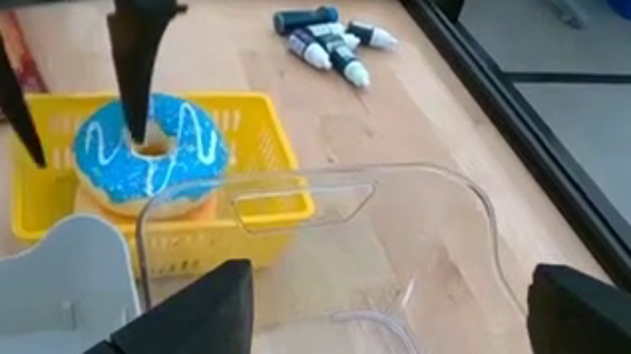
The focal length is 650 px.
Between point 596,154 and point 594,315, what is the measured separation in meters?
2.202

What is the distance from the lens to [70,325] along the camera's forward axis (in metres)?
0.316

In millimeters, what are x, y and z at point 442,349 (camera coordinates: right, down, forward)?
(74, 100, 374)

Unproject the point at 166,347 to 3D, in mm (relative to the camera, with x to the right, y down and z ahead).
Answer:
(-17, 19, 73)

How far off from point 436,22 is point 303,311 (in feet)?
1.273

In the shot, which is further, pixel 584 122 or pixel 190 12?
pixel 584 122

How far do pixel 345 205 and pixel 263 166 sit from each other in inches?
2.71

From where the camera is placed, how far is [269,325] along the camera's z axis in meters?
0.360

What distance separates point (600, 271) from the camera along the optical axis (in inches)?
17.80

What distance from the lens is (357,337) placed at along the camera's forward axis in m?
0.367

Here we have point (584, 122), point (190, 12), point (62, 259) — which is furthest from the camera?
point (584, 122)

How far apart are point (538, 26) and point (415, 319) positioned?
8.469ft

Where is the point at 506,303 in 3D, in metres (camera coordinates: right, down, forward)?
(0.123, 0.081, 0.410)

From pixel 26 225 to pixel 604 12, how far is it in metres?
3.128

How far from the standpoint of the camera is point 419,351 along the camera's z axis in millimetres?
369

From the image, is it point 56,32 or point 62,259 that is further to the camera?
point 56,32

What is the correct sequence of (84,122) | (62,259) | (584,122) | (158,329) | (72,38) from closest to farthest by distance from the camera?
(158,329), (62,259), (84,122), (72,38), (584,122)

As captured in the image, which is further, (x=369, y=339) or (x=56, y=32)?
(x=56, y=32)

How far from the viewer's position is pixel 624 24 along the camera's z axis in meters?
2.913

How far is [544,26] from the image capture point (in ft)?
8.889

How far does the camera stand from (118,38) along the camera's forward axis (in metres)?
0.336

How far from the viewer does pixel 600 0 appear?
305.5cm

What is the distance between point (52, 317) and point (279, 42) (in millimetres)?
346
